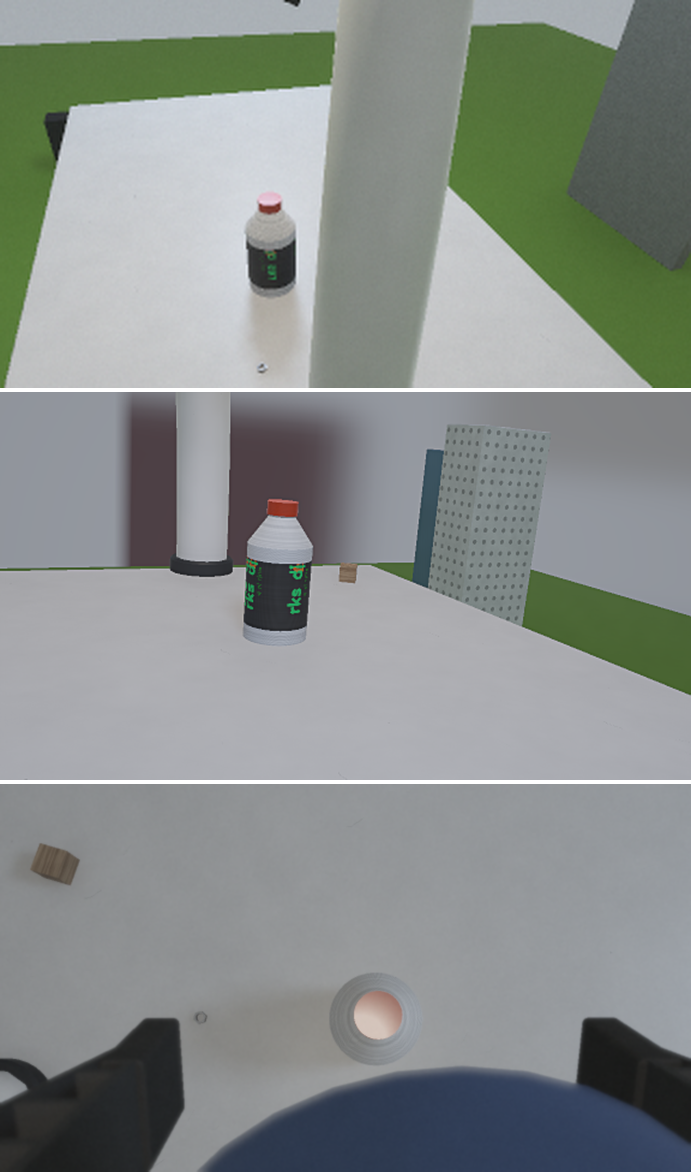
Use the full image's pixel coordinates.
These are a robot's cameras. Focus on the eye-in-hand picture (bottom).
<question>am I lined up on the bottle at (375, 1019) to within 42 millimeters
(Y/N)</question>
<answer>N</answer>
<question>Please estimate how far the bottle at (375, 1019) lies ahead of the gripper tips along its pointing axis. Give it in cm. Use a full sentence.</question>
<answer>In the gripper's forward direction, the gap from the tips to the bottle at (375, 1019) measures 23 centimeters.</answer>
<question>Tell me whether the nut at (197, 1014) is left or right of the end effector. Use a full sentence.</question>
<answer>The nut at (197, 1014) lies to the gripper's left.</answer>
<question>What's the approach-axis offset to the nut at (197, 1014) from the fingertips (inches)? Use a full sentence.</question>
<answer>Measured along the approach axis, the fingertips are short of the nut at (197, 1014) by 14 inches.</answer>
